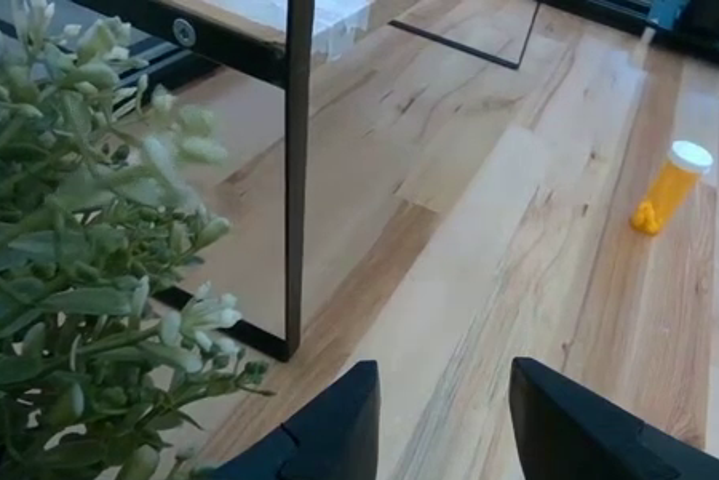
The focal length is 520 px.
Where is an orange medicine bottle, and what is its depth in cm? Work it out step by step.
Pixel: (687, 162)
Edges: (649, 232), (697, 144)
Span in pixels = √((697 - 649)² + (232 - 144)²) = 100 px
Real span ≈ 6.4 cm
Depth = focal length × real span / span in pixels = 520 × 6.4 / 100 = 33.3 cm
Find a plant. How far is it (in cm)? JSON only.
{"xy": [45, 218], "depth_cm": 9.5}
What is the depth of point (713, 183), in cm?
42.8
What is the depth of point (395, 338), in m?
0.27
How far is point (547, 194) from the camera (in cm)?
37.6
